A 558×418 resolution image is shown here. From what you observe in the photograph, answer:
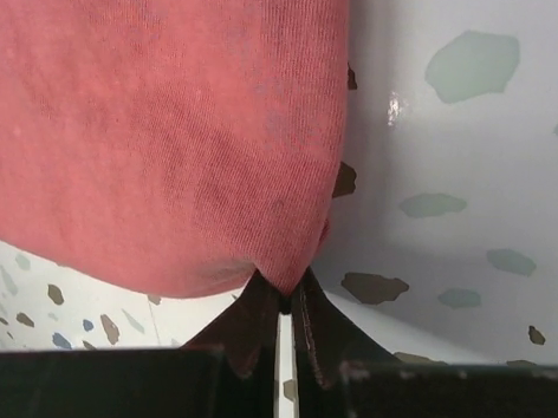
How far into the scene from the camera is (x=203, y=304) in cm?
18.5

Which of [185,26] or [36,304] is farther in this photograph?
[36,304]

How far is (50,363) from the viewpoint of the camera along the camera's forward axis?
34mm

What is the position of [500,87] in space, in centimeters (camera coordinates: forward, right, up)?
(9.8, 4.7, 2.6)

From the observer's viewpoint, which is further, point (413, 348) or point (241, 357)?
point (413, 348)

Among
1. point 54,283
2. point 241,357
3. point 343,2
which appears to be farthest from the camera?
point 54,283

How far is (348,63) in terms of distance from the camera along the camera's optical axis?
112 mm

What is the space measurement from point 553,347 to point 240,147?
0.097 metres

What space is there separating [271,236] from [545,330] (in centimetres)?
7.5

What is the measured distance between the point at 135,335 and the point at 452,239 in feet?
0.542

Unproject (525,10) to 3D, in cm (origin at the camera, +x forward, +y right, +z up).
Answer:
(8.9, 4.8, 3.9)

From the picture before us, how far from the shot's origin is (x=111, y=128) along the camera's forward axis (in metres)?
0.141

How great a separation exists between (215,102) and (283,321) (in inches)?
2.27

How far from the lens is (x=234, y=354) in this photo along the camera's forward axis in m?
0.076

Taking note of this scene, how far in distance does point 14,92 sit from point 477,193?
0.150 m

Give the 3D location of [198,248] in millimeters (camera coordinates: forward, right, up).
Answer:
(135, -23, -11)

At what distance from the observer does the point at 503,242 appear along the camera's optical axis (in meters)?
0.112

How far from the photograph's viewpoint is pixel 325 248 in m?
0.141

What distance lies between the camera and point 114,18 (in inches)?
4.88

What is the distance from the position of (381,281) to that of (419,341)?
0.023 m

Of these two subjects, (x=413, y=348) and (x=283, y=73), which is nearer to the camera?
(x=283, y=73)

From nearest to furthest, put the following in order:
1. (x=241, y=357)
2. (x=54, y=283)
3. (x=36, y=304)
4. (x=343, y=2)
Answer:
(x=241, y=357) → (x=343, y=2) → (x=54, y=283) → (x=36, y=304)

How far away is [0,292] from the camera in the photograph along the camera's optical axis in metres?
0.285
